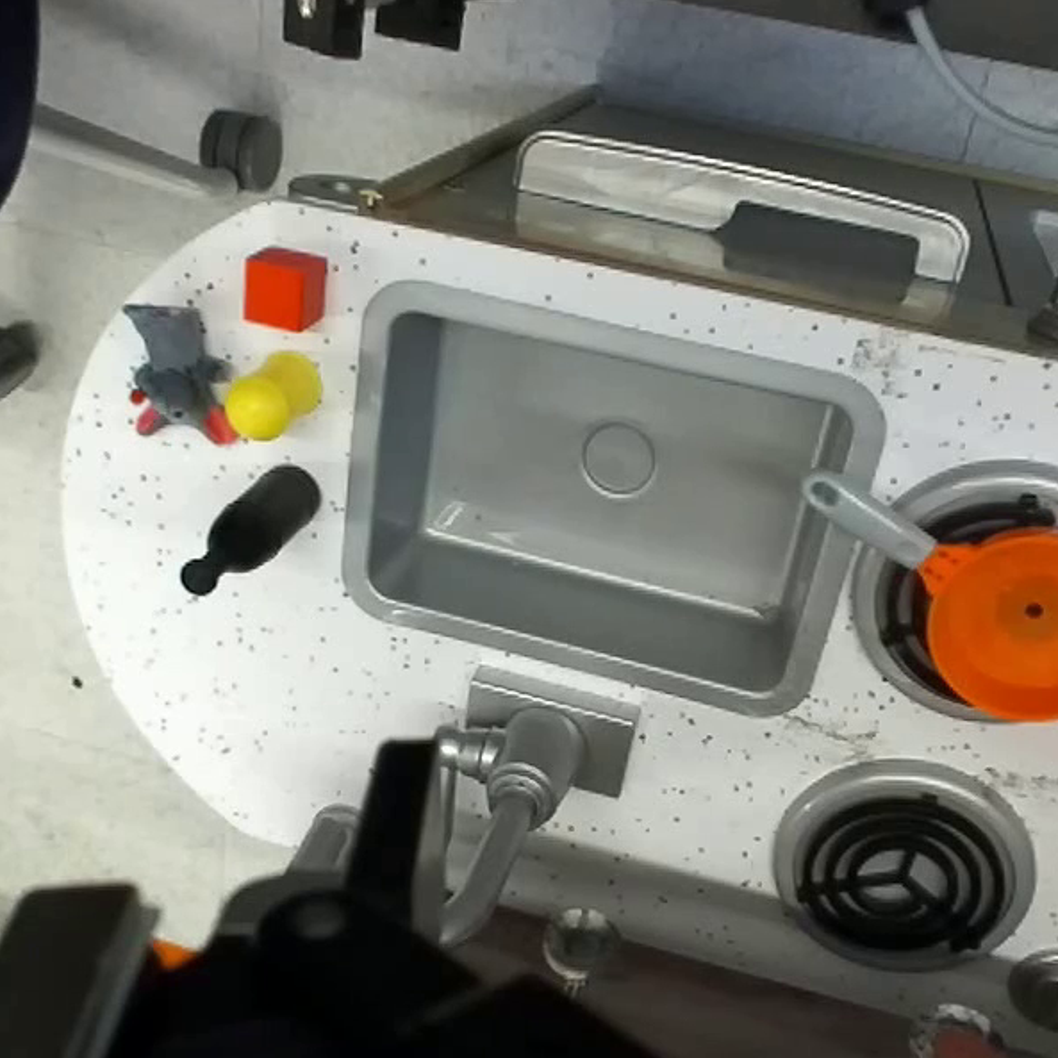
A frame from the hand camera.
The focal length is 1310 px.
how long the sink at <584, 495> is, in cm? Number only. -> 25.1
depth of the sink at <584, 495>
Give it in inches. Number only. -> 28.1
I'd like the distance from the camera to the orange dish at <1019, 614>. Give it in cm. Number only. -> 59.3
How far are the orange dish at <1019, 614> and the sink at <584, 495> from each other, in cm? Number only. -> 24.0
